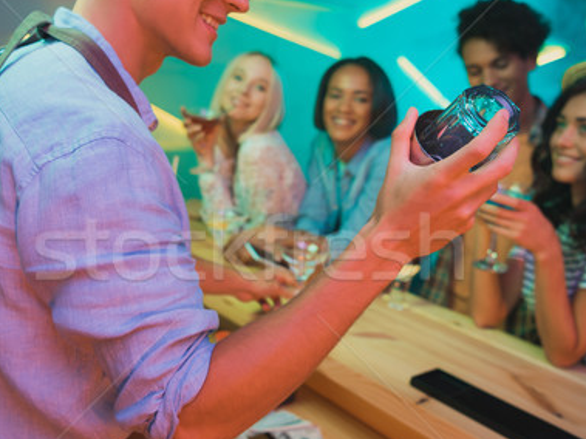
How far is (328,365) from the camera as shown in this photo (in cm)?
139

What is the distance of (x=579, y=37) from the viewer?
167 centimetres

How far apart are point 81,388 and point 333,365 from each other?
731 mm

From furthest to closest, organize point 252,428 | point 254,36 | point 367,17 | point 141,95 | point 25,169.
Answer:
1. point 254,36
2. point 367,17
3. point 252,428
4. point 141,95
5. point 25,169

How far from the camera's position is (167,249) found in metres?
0.63

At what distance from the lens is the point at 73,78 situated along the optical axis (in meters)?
0.69

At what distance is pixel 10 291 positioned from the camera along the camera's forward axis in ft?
2.30

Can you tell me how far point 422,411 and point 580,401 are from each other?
377mm

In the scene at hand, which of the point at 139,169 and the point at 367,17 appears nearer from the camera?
the point at 139,169

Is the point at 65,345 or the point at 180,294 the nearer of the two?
the point at 180,294

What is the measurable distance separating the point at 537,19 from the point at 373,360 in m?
1.08

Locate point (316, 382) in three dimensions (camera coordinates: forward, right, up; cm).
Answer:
(163, 6, -45)

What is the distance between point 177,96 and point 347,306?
7.14ft

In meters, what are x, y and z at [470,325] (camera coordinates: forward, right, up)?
(1.73, 0.51, -0.30)

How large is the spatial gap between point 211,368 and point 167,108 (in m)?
2.18

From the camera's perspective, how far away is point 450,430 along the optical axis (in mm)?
1157

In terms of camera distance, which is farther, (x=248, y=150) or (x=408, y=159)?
(x=248, y=150)

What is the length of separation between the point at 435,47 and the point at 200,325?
1.57 m

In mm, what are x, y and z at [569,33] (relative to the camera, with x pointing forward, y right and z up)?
(1692, 743, 500)

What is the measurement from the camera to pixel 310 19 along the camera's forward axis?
2337 millimetres

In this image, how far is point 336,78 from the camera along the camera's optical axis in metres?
2.25

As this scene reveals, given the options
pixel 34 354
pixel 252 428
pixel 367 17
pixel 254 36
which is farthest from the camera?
pixel 254 36

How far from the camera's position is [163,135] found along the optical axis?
8.85ft
